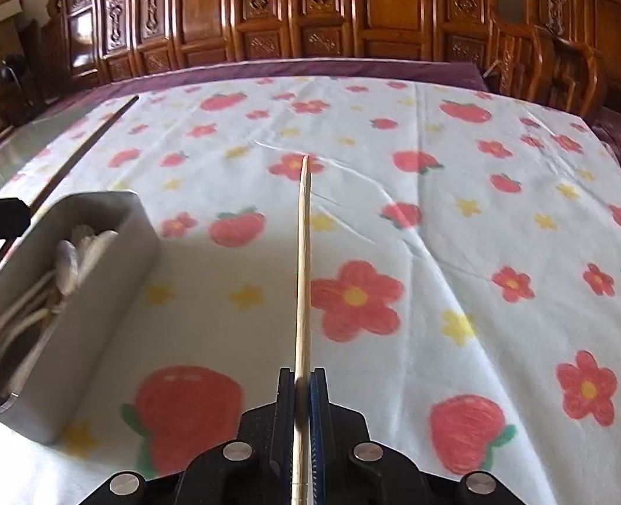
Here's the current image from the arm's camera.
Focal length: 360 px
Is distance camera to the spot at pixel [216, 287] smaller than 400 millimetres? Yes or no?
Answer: Yes.
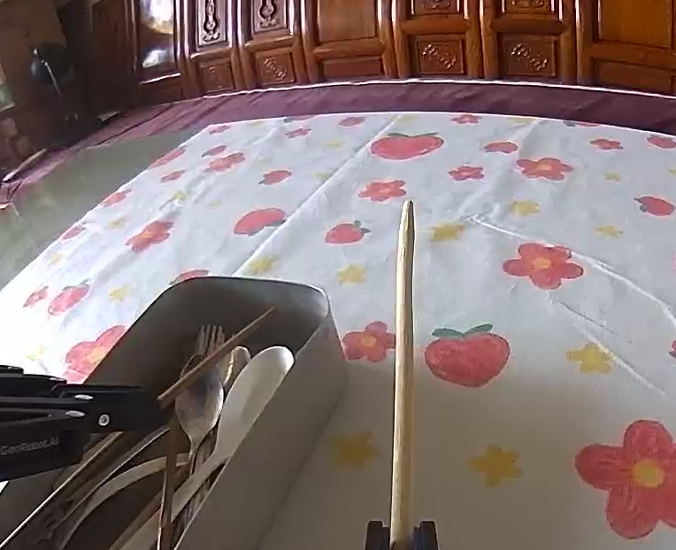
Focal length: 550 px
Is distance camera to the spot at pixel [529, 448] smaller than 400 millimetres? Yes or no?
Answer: Yes.
